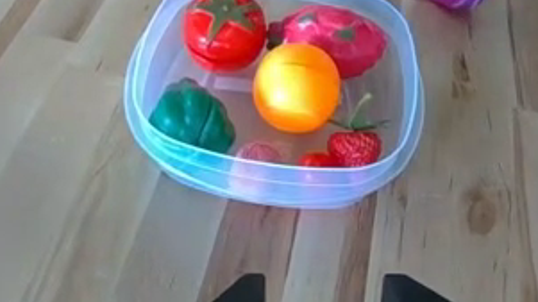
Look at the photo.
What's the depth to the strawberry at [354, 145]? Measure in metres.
0.325m.
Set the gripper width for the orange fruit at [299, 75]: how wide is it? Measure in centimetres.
5.0cm.
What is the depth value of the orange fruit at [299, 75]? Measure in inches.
12.9in.
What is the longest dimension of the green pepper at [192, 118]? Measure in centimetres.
4.6cm.
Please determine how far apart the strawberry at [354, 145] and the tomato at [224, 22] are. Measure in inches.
4.4in.
